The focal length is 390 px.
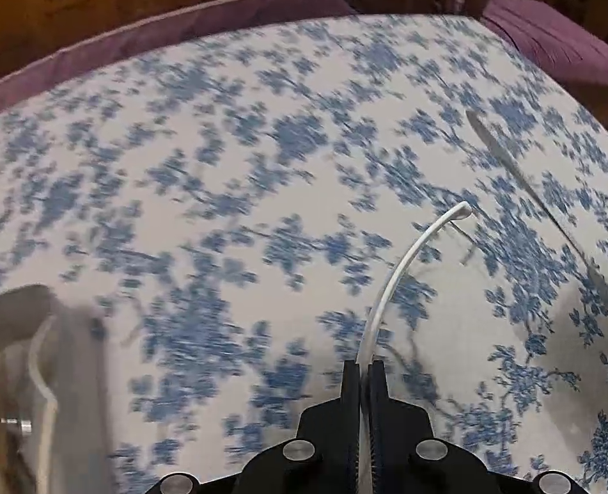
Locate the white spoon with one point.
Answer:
[403, 265]

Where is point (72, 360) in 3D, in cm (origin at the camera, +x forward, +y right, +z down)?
(18.3, -13.0, 5.8)

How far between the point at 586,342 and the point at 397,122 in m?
0.25

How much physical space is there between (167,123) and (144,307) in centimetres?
20.7

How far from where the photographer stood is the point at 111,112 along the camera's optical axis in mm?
396

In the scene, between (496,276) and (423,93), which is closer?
(496,276)

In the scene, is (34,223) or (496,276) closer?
(496,276)

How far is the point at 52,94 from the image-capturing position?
17.98 inches

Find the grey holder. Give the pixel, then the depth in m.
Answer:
(72, 416), 0.182 m

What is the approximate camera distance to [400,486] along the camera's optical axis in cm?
6.8

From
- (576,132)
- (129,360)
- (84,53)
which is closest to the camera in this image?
(129,360)

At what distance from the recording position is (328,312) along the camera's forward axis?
0.766ft

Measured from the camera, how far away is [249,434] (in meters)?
0.19

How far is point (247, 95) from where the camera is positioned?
1.266ft

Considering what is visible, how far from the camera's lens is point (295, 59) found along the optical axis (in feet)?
1.42

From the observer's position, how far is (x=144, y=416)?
0.20 m

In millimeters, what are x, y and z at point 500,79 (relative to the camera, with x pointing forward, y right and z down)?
(406, 231, -210)

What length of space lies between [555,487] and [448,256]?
8.17 inches

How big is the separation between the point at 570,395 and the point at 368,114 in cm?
29.2
